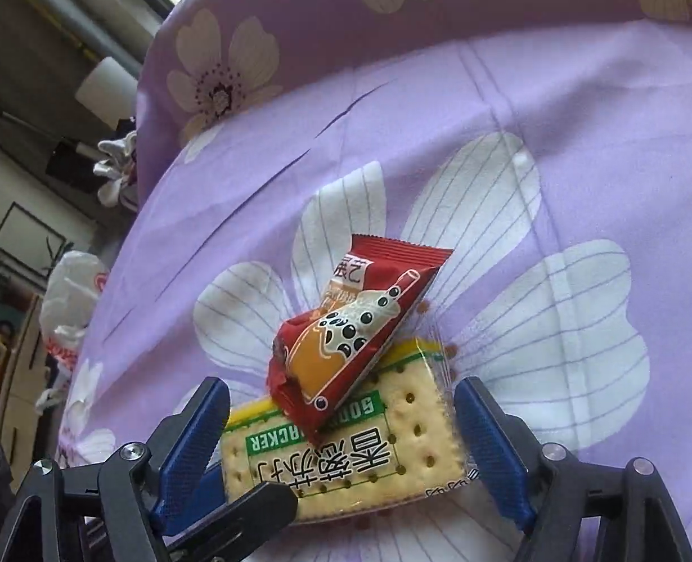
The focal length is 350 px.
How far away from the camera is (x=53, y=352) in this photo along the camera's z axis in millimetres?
502

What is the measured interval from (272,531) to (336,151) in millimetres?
208

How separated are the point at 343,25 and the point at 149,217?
0.291 meters

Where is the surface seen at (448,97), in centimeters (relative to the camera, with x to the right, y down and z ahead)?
(6.3, -11.3, 18.6)

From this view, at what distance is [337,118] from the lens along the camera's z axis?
23.8 cm

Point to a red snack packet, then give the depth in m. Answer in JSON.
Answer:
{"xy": [355, 332], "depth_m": 0.111}

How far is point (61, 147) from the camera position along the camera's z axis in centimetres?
80.1

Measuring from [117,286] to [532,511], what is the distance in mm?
371

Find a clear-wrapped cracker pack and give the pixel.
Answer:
[344, 450]

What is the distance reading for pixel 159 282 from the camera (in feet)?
0.828

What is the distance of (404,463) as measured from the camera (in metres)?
0.095

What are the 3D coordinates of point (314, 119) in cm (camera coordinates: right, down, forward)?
(-2.4, -12.8, 25.4)

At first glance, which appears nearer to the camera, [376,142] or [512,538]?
[512,538]

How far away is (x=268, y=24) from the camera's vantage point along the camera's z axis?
1.003 feet

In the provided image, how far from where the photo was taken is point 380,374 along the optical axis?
4.40 inches

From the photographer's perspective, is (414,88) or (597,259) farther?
(414,88)

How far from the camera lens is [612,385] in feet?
0.274

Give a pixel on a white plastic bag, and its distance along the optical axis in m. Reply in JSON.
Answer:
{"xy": [68, 309], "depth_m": 0.509}

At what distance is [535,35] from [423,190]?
0.583ft

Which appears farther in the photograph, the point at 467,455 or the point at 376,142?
the point at 376,142
